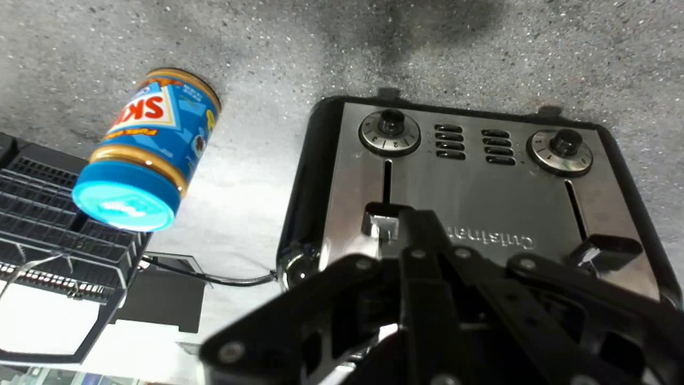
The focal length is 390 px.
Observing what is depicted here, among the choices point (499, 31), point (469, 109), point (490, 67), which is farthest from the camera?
point (469, 109)

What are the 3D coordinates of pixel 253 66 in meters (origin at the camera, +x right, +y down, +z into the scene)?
(-0.080, -0.111, 0.343)

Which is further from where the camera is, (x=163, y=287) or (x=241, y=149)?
(x=163, y=287)

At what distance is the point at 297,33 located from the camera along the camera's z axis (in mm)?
314

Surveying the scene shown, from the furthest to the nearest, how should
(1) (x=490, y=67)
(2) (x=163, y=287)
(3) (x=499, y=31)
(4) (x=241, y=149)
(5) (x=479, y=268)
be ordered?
(2) (x=163, y=287) > (4) (x=241, y=149) > (1) (x=490, y=67) > (3) (x=499, y=31) > (5) (x=479, y=268)

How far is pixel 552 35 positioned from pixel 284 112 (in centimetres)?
23.6

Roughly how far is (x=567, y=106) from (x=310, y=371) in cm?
34.7

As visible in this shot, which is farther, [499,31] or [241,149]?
[241,149]

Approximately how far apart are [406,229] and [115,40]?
12.70 inches

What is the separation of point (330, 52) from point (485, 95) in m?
0.141

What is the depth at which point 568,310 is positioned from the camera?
0.113 metres

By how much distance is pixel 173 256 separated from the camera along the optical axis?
67.3 cm

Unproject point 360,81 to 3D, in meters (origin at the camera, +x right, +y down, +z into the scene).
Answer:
(0.014, -0.099, 0.345)

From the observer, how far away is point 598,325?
10.3 cm

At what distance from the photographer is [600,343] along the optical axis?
0.104 meters

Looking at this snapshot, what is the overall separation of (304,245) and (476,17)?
20.9 centimetres

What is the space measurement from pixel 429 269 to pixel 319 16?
24.5cm

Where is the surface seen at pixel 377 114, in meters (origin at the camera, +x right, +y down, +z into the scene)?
(0.027, -0.067, 0.329)

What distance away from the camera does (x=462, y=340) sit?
8.1 centimetres

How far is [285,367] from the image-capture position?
8.7cm

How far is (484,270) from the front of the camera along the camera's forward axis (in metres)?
0.119

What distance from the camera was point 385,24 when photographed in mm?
301

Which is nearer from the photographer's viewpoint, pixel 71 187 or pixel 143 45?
pixel 143 45
